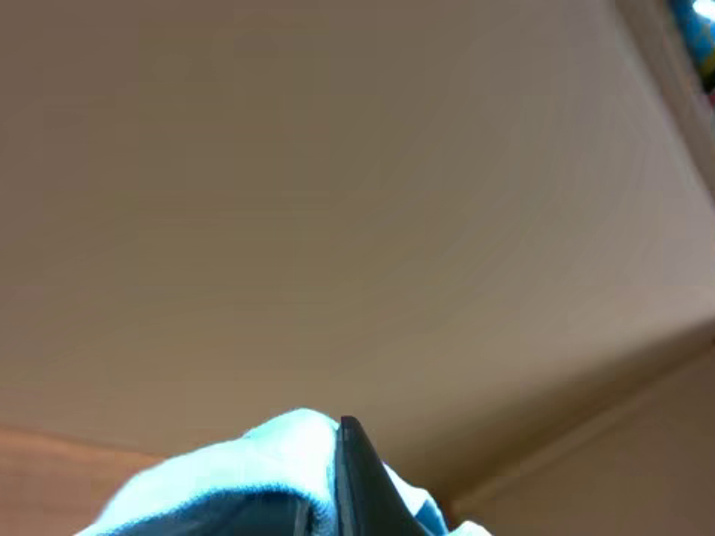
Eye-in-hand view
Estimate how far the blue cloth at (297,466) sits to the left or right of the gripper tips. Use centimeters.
0.4 cm to the left.
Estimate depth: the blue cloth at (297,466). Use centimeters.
7.2 cm.
